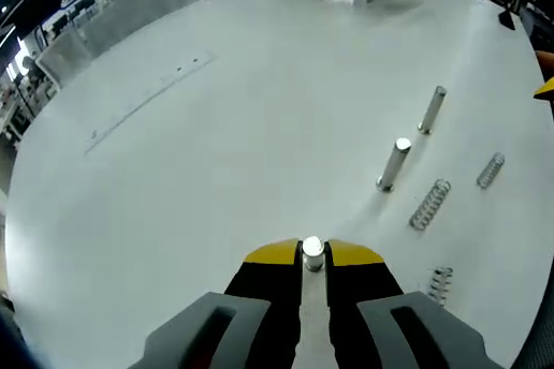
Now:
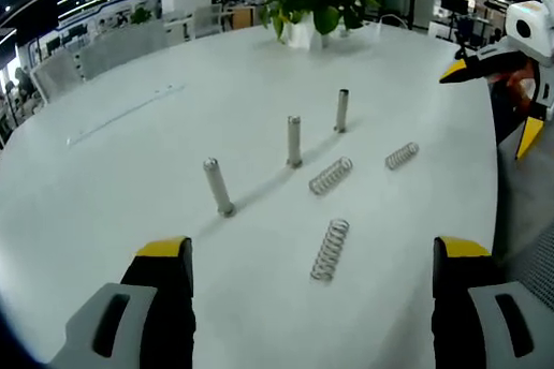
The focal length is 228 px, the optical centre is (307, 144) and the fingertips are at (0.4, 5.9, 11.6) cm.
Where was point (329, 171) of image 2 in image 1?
[429, 201]
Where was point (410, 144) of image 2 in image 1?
[496, 155]
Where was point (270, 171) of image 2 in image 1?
[351, 193]
